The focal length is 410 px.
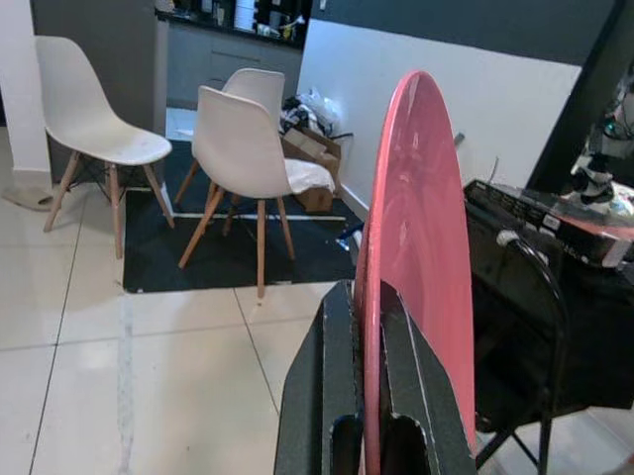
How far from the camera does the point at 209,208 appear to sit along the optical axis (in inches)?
53.94

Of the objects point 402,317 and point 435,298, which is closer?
point 402,317

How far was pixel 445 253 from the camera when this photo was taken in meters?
0.199

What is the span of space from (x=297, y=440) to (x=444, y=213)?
0.151 metres

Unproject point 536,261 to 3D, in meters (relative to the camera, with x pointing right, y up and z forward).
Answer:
(0.356, -0.041, 0.661)

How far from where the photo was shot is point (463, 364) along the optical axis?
203 mm

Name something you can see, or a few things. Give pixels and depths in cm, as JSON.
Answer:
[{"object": "plate", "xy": [417, 266], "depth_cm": 18.3}]

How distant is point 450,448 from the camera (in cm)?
6.2

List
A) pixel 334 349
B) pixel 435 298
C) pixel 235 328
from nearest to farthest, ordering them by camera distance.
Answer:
1. pixel 334 349
2. pixel 435 298
3. pixel 235 328

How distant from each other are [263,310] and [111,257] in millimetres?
563

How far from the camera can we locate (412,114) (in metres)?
0.143

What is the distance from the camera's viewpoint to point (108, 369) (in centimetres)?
98.8

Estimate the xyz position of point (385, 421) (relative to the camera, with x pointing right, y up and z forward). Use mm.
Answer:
(11, -31, 67)

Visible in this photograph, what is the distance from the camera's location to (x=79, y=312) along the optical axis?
112.7 cm

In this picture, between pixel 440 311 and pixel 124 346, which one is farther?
pixel 124 346

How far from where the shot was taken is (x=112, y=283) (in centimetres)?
126.0

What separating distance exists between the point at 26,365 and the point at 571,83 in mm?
1604

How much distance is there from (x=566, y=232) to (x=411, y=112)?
793 millimetres
